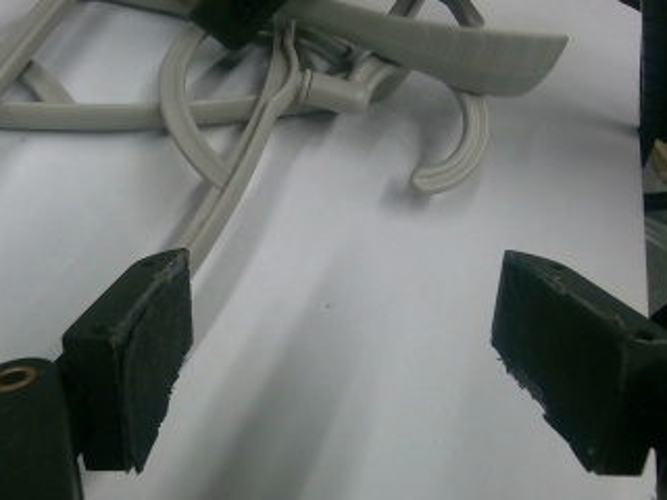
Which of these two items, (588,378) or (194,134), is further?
(194,134)

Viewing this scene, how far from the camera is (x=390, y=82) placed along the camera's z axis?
22.4 cm

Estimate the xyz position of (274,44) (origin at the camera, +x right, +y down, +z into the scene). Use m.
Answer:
(-0.028, -0.094, 0.205)

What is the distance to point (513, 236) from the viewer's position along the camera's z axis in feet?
0.697

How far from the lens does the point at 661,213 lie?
4.697 feet

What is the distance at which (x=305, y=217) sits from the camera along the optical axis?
18.1 cm

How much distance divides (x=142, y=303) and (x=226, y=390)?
7.4cm

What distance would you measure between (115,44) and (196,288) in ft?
0.420

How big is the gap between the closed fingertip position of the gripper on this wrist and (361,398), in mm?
55

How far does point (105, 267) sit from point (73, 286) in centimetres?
1.1

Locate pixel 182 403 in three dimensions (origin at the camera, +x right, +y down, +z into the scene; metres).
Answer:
(-0.045, 0.045, 0.131)

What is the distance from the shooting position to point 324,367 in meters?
0.151

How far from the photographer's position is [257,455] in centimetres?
13.0

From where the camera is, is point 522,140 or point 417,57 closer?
point 417,57

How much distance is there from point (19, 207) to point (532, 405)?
193 millimetres

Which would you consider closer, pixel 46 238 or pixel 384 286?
pixel 46 238

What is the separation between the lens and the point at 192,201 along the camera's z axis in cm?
16.9

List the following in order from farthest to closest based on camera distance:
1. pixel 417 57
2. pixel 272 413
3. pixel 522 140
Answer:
1. pixel 522 140
2. pixel 417 57
3. pixel 272 413

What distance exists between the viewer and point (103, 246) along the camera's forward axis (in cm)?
14.8

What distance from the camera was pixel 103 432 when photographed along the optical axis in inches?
2.48

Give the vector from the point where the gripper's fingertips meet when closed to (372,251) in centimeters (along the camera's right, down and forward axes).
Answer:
(1.3, -0.7, 6.9)

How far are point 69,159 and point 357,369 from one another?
12.9 cm

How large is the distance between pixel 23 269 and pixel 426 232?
5.93 inches

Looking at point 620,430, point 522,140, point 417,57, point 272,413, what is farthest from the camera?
point 522,140

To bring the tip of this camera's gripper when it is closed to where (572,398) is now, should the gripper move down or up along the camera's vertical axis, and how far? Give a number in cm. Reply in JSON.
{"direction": "down", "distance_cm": 1.8}

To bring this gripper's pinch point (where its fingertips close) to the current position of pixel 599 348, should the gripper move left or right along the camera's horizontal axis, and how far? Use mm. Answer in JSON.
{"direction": "right", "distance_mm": 40}

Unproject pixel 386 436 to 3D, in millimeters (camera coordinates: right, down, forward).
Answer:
(17, 60, 146)
